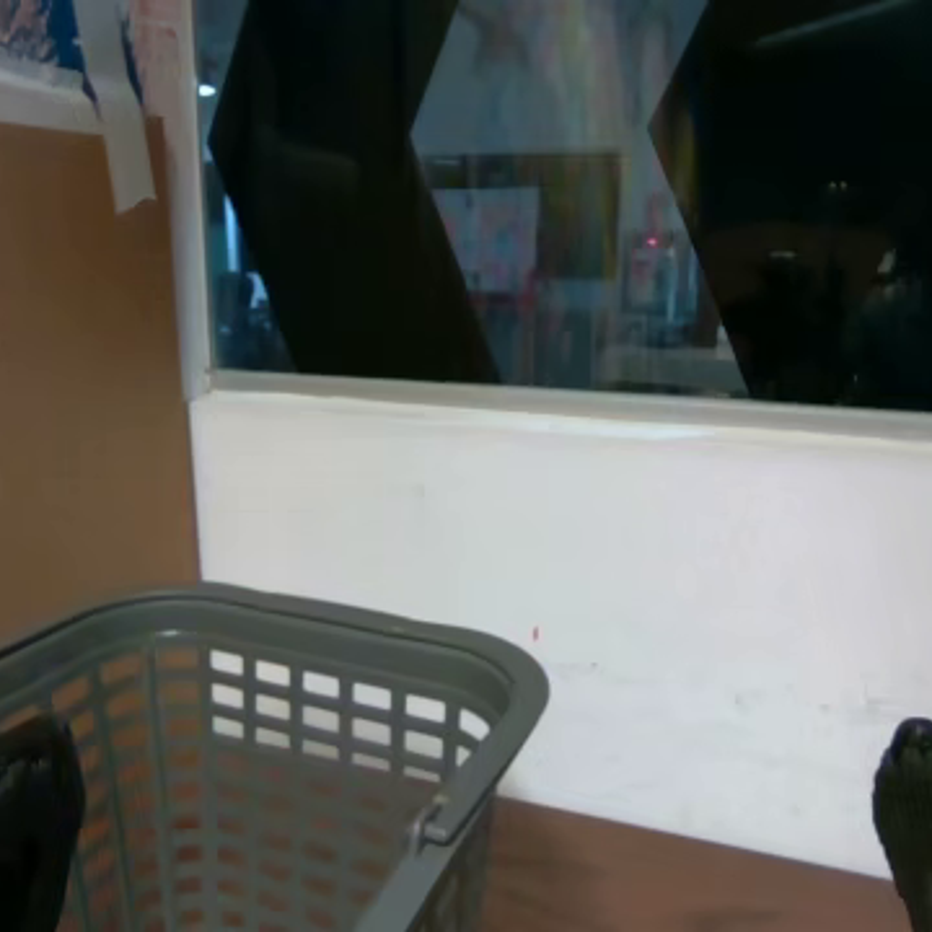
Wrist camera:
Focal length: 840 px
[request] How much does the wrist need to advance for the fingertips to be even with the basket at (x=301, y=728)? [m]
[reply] That'd be 0.320m.
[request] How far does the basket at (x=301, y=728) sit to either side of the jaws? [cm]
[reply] From here, 10.4cm to the left.
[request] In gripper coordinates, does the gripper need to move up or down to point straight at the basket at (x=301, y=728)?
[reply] Move down.
